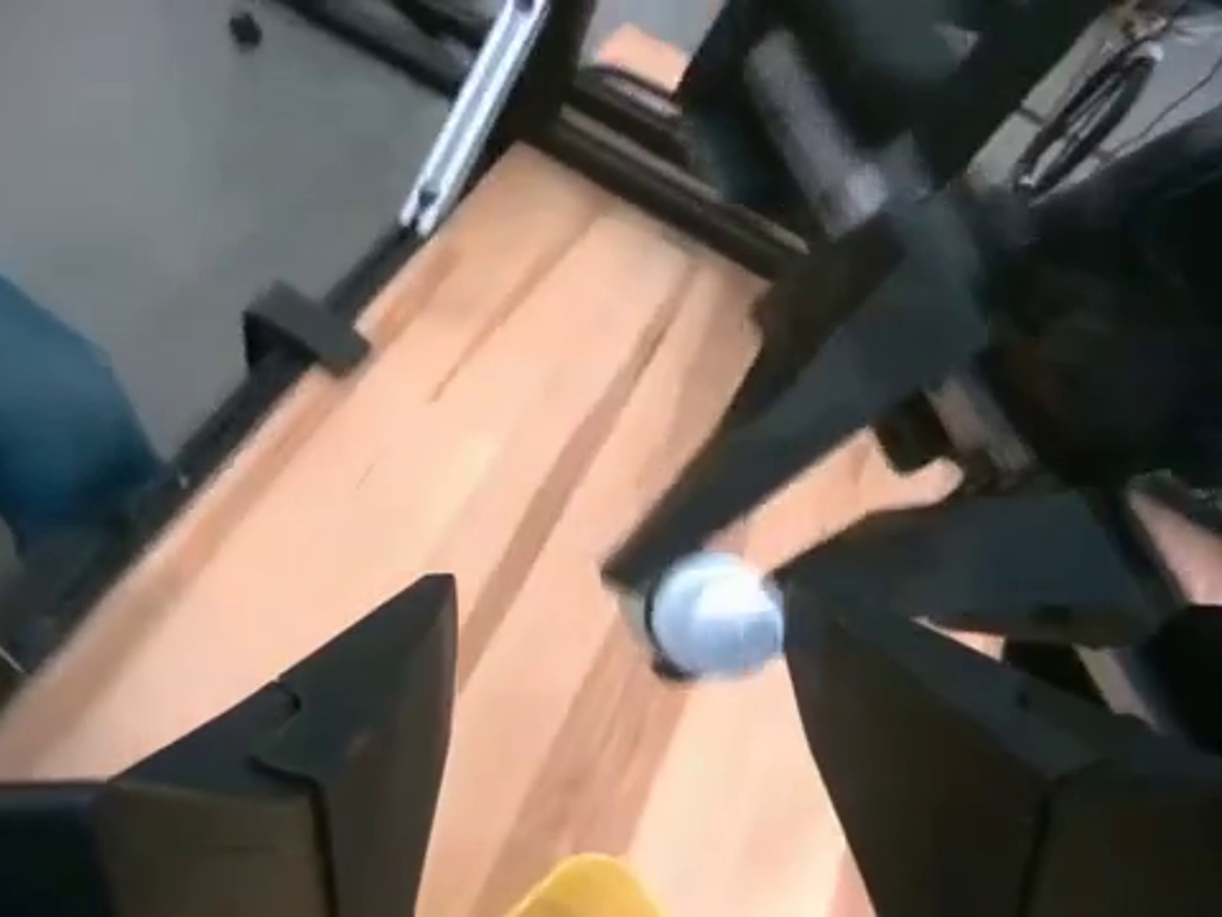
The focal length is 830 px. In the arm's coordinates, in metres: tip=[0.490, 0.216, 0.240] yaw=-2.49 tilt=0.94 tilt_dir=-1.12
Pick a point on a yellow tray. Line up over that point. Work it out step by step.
Yellow tray: pixel (586, 877)
Going straight down, the gripper lands at: (396, 843)
Gap right in the picture ≈ 0.060 m
Gap up in the picture ≈ -0.014 m
Picture right, in the arm's axes = (cos(yaw), sin(yaw)) = (cos(-2.49), sin(-2.49)) = (-0.795, -0.606)
Picture up, in the arm's axes = (-sin(yaw), cos(yaw)) = (0.606, -0.795)
Move = gap right × picture right + gap up × picture up = 0.060 × (-0.795, -0.606) + (-0.014) × (0.606, -0.795) = (-0.056, -0.025) m
New position = tip + move = (0.490, 0.216) + (-0.056, -0.025) = (0.434, 0.191) m
Distance to move = √((-0.056)² + (-0.025)²) = 0.061 m
Already lined up (within 0.02 m)? 0.061 ≥ 0.02, so no
